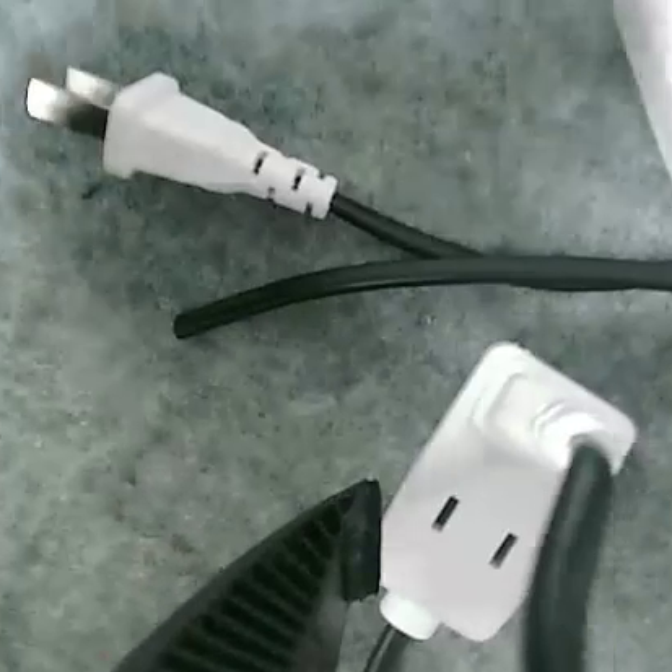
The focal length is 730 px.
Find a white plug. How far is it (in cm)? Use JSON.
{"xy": [469, 513], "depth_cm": 13.0}
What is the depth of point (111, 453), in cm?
15.1
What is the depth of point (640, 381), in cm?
14.3
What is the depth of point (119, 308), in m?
0.15
